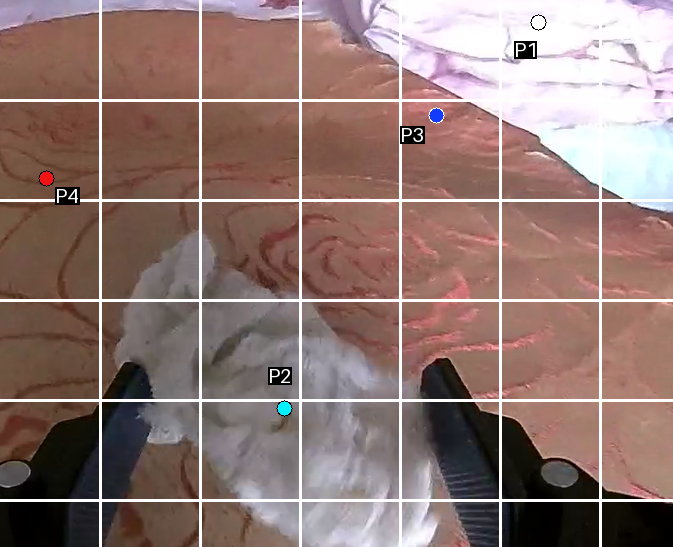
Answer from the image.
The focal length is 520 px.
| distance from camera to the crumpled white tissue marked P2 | 10 centimeters |
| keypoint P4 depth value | 18 centimeters |
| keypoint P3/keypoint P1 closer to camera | keypoint P3 |
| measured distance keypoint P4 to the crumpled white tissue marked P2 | 15 centimeters |
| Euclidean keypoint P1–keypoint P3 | 38 centimeters |
